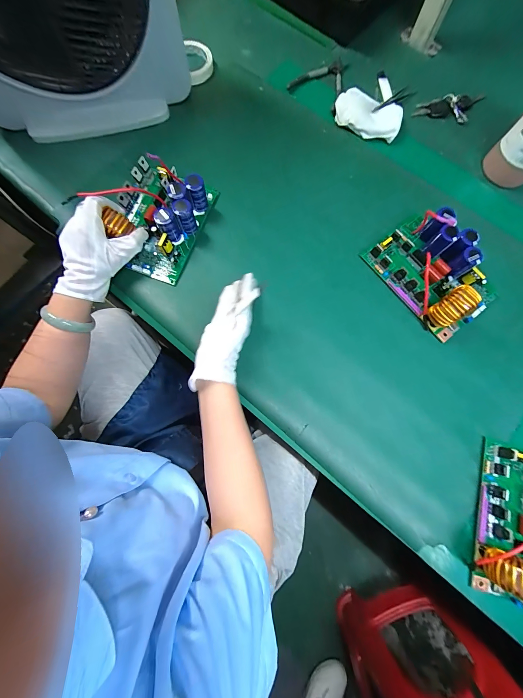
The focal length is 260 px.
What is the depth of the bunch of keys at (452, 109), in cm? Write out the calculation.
Opposite edges: (411, 115), (483, 96)
Physical span ≈ 15.0 cm
Span in pixels = sqrt((483 - 411)^2 + (115 - 96)^2) = 74 px
Depth = focal length * physical span / span in pixels = 260 * 15.0 / 74 = 52.7 cm
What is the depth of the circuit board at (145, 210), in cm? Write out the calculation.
Opposite edges: (195, 174), (146, 276)
Physical span ≈ 18.0 cm
Span in pixels = sqrt((195 - 146)^2 + (276 - 174)^2) = 113 px
Depth = focal length * physical span / span in pixels = 260 * 18.0 / 113 = 41.4 cm
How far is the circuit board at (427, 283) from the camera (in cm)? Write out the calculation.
Opposite edges: (401, 225), (482, 312)
Physical span ≈ 19.2 cm
Span in pixels = sqrt((482 - 401)^2 + (312 - 225)^2) = 119 px
Depth = focal length * physical span / span in pixels = 260 * 19.2 / 119 = 41.9 cm
